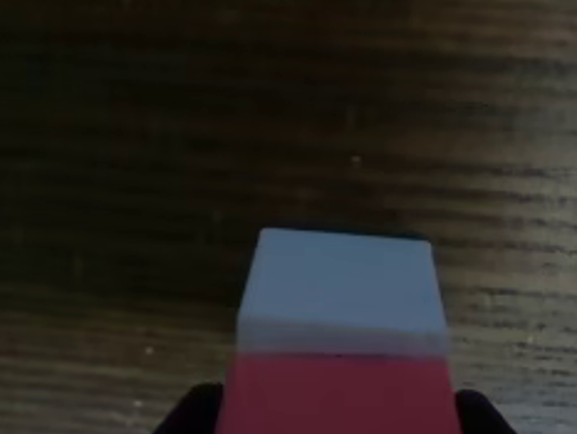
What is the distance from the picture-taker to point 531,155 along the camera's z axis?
11.6 cm

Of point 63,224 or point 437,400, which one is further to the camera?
point 63,224

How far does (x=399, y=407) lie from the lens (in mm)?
86

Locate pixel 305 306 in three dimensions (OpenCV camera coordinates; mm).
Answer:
(2, 11, 101)

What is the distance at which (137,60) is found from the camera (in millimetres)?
115

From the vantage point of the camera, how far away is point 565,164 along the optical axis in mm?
116

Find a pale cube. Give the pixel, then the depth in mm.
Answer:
[342, 291], 105 mm

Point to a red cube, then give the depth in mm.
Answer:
(333, 432), 82 mm

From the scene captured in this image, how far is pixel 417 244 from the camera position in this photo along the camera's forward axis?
0.120 meters

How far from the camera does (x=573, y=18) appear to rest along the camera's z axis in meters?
0.108

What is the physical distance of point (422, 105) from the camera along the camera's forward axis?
0.114 meters

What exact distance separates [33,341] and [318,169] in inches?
2.15

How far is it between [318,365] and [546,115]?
0.050 meters

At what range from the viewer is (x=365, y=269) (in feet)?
0.367

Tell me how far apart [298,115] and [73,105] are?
33mm

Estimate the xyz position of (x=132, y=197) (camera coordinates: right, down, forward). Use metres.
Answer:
(-0.023, -0.003, 0.123)

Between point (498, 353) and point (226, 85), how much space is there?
60 mm
